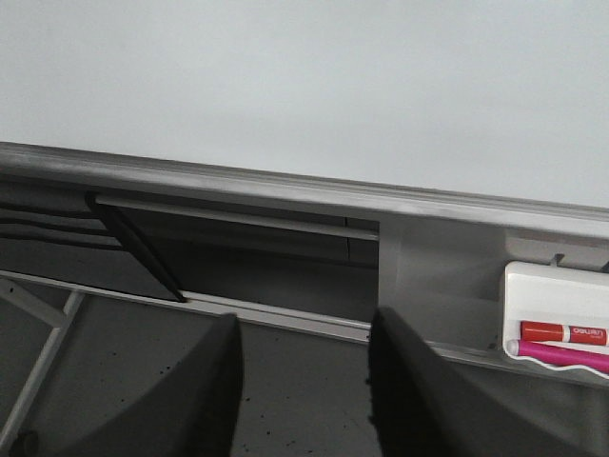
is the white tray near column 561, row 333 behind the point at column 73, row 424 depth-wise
nope
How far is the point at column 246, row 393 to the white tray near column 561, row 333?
roughly 79.9cm
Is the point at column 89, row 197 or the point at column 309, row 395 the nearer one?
The point at column 89, row 197, it seems.
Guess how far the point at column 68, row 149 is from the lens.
I'd say 35.7cm.
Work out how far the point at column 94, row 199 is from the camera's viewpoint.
Looks like 48.3cm.
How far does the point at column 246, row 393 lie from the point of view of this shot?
Somewhere near 104.5cm.
